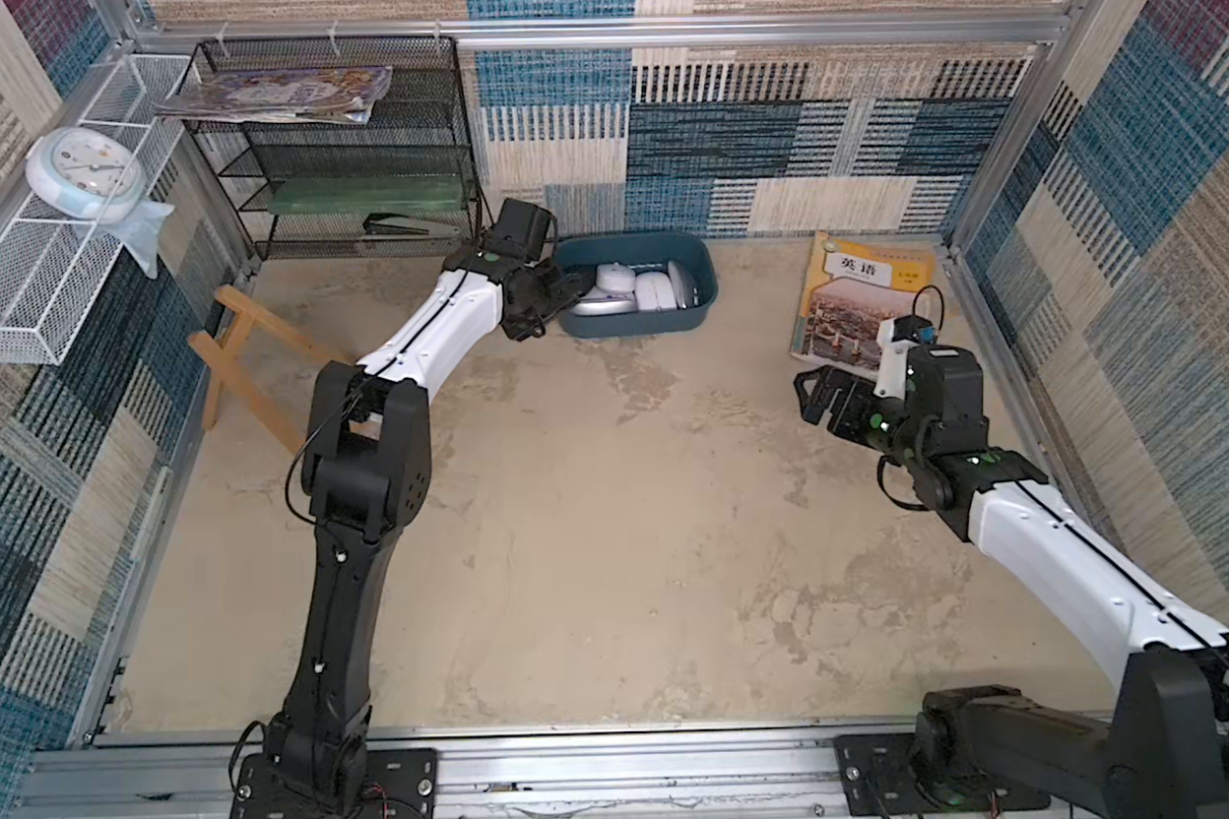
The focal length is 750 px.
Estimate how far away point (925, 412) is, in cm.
68.2
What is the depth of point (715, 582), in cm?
88.5
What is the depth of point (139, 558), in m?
0.95
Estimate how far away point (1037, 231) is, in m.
1.06
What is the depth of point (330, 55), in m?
0.94
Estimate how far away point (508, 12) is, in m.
0.95
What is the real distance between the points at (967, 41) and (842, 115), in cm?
17.8
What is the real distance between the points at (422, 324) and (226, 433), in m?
0.51
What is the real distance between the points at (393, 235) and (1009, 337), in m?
0.95
